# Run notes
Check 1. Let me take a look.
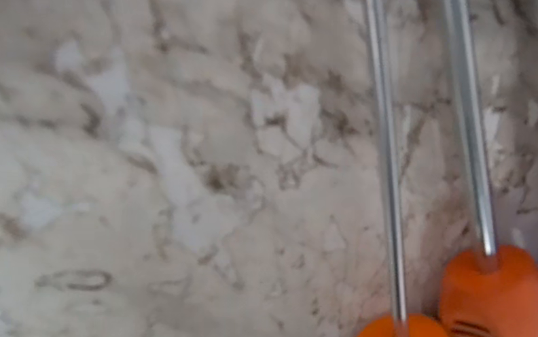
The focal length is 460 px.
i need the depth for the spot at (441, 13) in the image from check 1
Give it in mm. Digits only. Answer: 73
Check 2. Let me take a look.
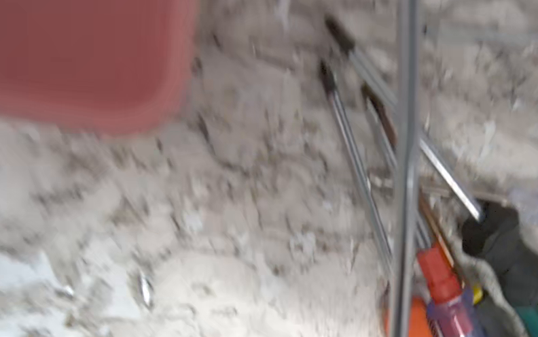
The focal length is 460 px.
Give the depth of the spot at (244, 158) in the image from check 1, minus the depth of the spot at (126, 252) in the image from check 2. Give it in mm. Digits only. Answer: -105
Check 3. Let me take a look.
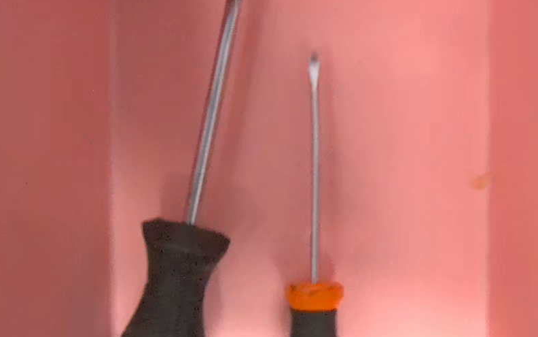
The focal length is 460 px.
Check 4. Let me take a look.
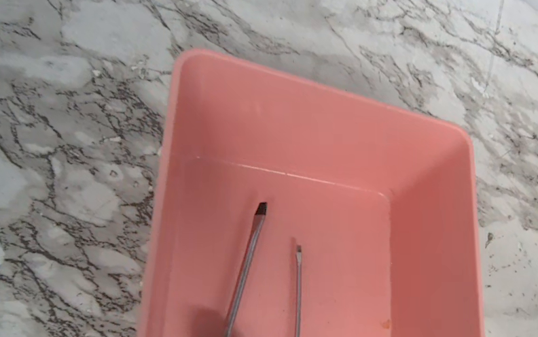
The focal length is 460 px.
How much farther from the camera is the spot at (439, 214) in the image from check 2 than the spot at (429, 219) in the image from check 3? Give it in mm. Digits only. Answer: 39
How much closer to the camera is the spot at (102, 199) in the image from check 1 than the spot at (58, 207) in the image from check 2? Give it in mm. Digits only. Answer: 103
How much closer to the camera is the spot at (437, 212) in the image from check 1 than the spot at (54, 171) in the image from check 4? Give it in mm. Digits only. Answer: 182
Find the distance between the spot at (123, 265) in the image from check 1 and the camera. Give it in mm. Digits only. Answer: 79
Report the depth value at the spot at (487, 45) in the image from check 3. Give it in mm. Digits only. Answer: 164
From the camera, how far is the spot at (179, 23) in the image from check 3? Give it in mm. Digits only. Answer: 177
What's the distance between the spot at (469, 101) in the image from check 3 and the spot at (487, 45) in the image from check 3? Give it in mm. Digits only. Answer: 21
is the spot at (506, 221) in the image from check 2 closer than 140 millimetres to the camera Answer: no
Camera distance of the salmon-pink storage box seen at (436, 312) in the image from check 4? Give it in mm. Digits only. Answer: 236
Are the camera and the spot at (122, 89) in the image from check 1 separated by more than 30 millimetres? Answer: yes
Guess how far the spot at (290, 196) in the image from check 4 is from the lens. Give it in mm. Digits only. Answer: 293
